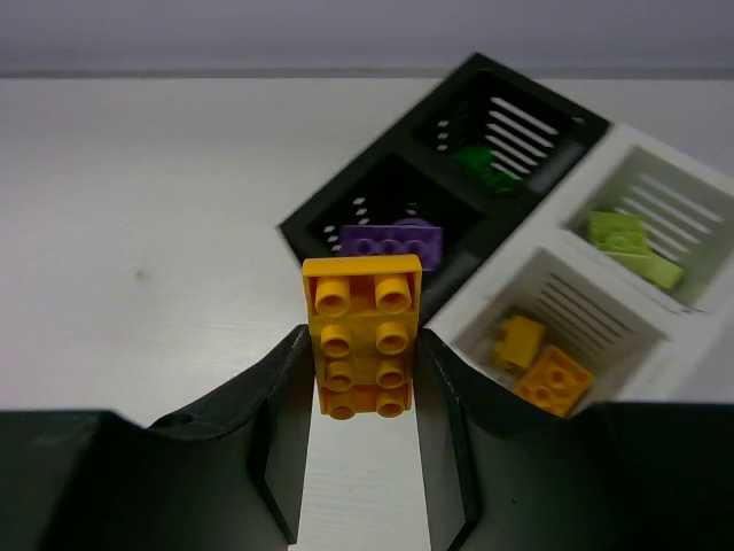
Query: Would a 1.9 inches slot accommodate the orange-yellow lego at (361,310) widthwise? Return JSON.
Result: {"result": true}
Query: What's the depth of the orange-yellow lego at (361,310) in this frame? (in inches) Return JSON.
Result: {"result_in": 4.9}
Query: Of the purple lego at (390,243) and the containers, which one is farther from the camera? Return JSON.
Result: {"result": "purple lego"}
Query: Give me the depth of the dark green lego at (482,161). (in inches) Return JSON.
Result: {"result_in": 13.7}
